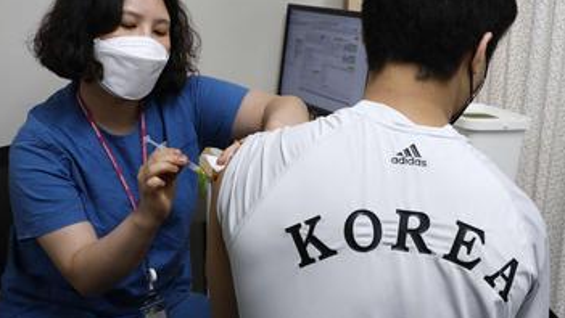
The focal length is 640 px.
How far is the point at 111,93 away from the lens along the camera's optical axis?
4.11ft

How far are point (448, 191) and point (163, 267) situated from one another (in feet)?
2.54

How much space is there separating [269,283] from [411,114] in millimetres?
288

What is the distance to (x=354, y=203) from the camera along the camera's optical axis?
0.77m

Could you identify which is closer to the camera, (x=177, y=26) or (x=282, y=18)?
(x=177, y=26)

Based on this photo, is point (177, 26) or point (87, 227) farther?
point (177, 26)

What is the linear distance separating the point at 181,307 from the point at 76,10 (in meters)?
0.70

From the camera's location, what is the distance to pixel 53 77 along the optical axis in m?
2.19

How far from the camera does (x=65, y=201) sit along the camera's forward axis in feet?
3.85

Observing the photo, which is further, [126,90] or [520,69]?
[520,69]

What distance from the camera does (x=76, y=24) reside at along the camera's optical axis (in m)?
1.22

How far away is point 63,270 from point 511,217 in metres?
0.76

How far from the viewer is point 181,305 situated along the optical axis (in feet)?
4.82

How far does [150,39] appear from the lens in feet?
4.02

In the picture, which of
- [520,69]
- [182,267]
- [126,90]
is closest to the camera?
[126,90]

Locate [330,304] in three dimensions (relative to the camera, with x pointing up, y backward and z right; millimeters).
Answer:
(-177, -791, 58)

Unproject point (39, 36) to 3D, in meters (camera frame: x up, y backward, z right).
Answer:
(0.26, -1.30, -0.51)

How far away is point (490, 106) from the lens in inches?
77.6

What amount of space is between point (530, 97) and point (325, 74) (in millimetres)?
628

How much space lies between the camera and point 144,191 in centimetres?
99

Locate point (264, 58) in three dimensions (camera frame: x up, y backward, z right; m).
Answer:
(0.38, -2.41, -0.07)

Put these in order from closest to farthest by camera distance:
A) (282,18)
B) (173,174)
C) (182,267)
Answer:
1. (173,174)
2. (182,267)
3. (282,18)

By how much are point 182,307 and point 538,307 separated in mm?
827
